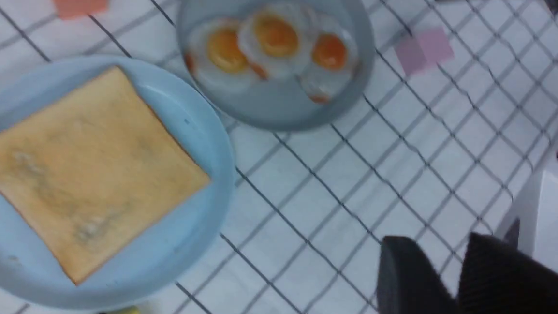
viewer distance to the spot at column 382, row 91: 437 millimeters.
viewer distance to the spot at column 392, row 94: 441 millimeters.
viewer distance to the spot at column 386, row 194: 413 millimeters.
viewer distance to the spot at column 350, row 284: 382 millimeters.
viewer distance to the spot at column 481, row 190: 456 millimeters.
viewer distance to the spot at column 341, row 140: 408 millimeters.
